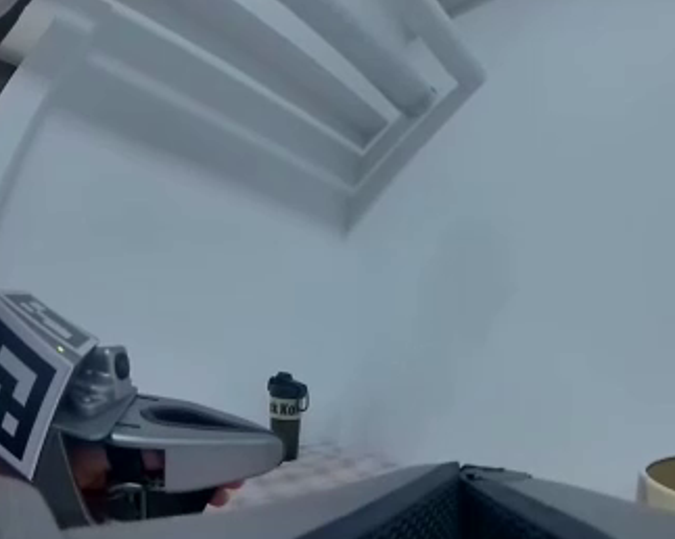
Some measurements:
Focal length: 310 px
- deeper object, point x=548, y=276 vs point x=460, y=251: point x=460, y=251
- deeper object, point x=199, y=485 vs point x=632, y=76: point x=632, y=76
- deeper object, point x=594, y=362 vs point x=431, y=228: point x=431, y=228
- distance camera to point x=504, y=314 (inches): 22.7
- point x=504, y=314 / point x=460, y=251 distance (inches): 7.9
